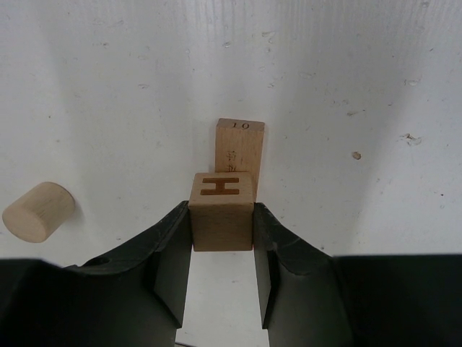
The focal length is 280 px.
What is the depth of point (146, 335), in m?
0.074
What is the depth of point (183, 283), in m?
0.120
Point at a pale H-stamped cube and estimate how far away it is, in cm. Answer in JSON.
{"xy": [223, 194], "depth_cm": 13.8}
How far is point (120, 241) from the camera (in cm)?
21.2
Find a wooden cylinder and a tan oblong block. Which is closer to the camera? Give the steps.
Wooden cylinder: pixel (38, 211), depth ≈ 17.2 cm
Tan oblong block: pixel (240, 147), depth ≈ 14.5 cm
Depths: 14.5 < 17.2
Closer: tan oblong block
